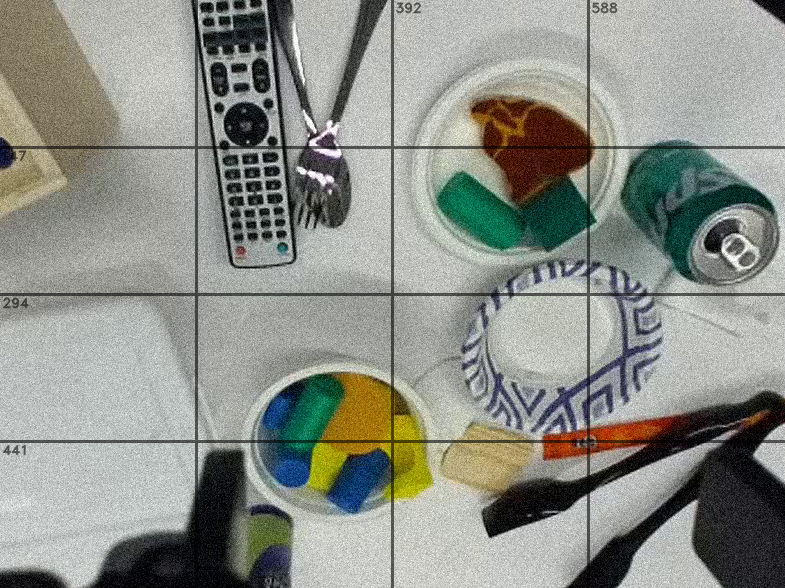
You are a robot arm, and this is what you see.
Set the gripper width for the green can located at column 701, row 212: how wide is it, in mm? 65 millimetres
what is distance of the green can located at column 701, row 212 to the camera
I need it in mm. 510 millimetres
